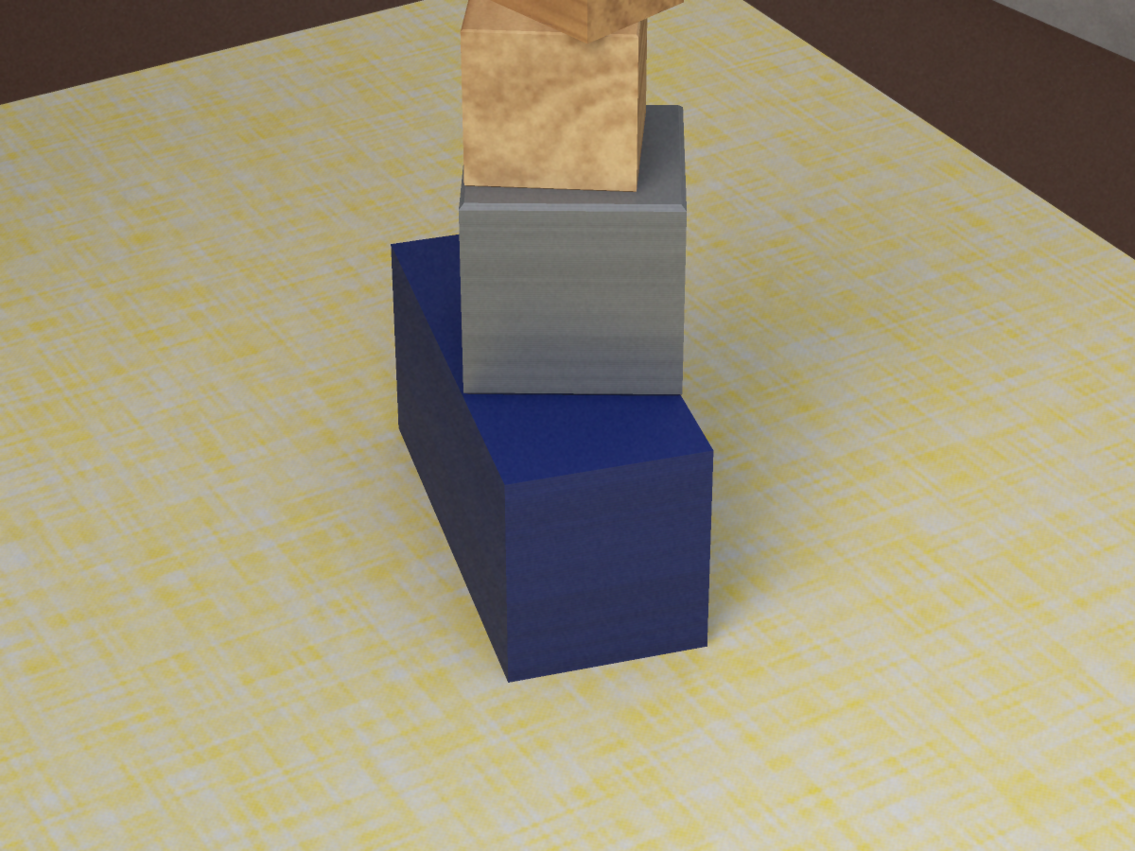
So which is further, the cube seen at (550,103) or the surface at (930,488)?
the surface at (930,488)

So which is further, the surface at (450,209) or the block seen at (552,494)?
the surface at (450,209)

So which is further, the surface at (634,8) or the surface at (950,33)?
the surface at (950,33)

